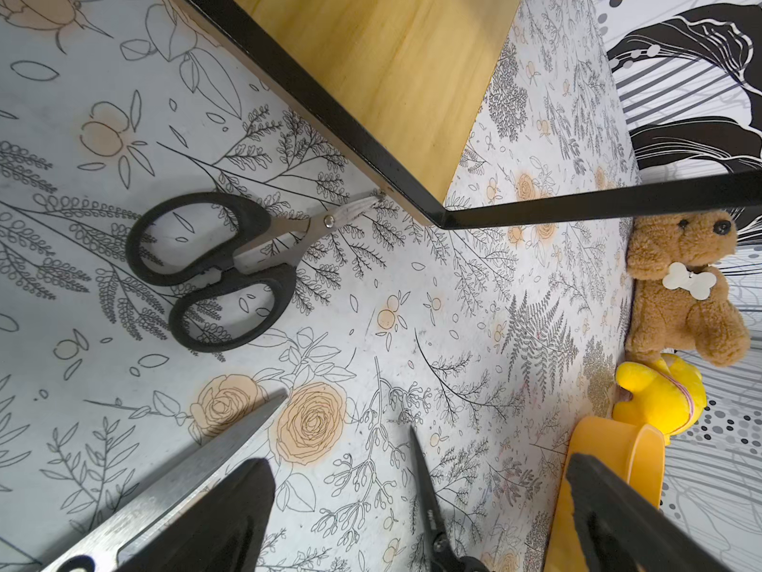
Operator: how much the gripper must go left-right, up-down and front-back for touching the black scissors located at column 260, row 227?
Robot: left: 7 centimeters, up: 5 centimeters, forward: 7 centimeters
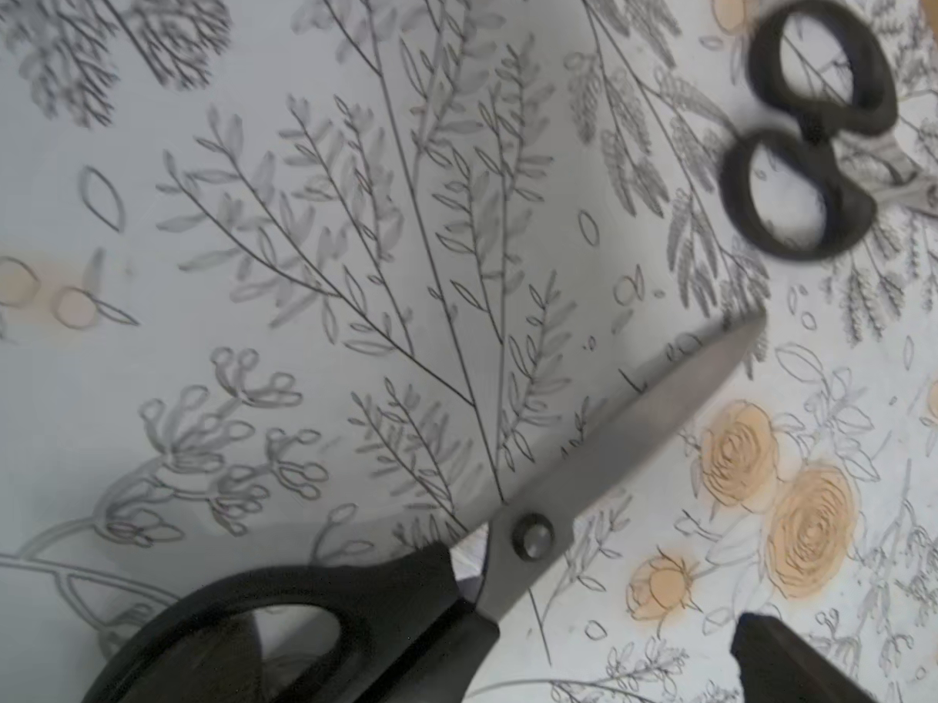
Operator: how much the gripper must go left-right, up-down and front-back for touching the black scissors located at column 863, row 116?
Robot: right: 10 centimeters, up: 8 centimeters, forward: 9 centimeters
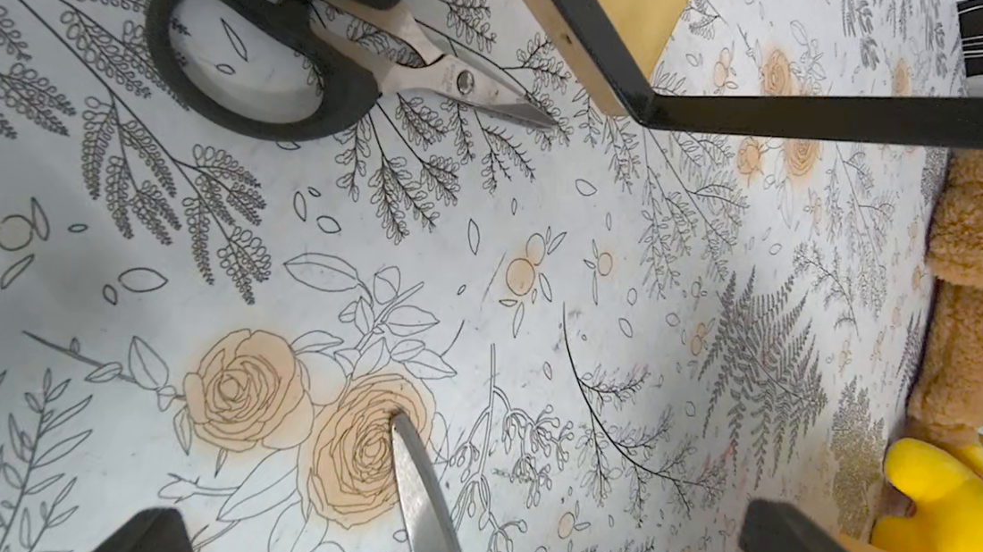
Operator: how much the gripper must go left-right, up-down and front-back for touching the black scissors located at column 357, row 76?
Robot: left: 2 centimeters, up: 5 centimeters, forward: 7 centimeters
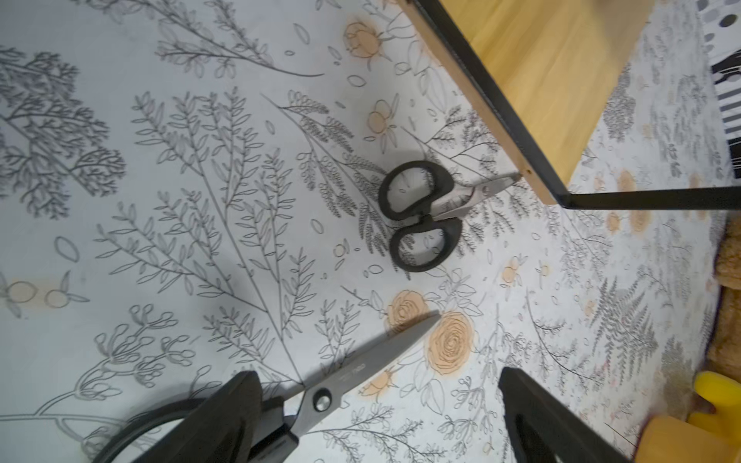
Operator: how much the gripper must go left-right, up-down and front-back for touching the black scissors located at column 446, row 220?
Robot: right: 4 centimeters, up: 2 centimeters, forward: 8 centimeters
